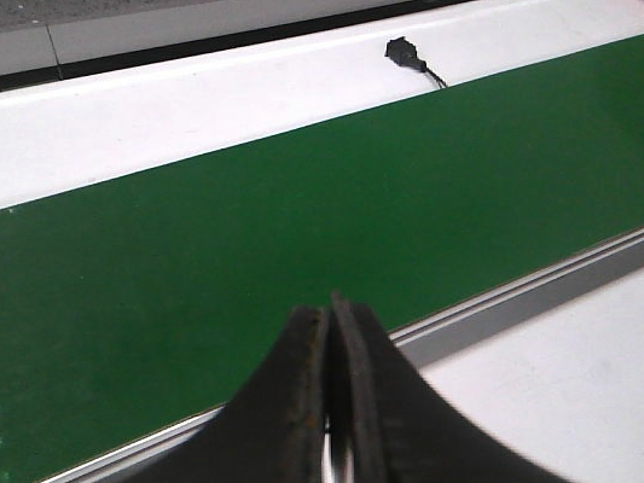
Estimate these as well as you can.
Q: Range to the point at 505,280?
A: By my estimate, the point at 505,280 is 31.7cm from the camera.
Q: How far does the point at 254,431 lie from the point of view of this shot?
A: The photo places the point at 254,431 at a depth of 7.3cm.
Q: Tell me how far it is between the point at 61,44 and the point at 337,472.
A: Measured in 3D, the distance from the point at 61,44 to the point at 337,472 is 45.5cm.
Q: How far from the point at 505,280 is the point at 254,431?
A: The vector from the point at 254,431 to the point at 505,280 has a length of 26.6cm.
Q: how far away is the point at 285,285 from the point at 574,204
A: The distance from the point at 574,204 to the point at 285,285 is 18.2cm.
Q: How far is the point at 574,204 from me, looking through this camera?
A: The point at 574,204 lies at roughly 35.4cm from the camera.
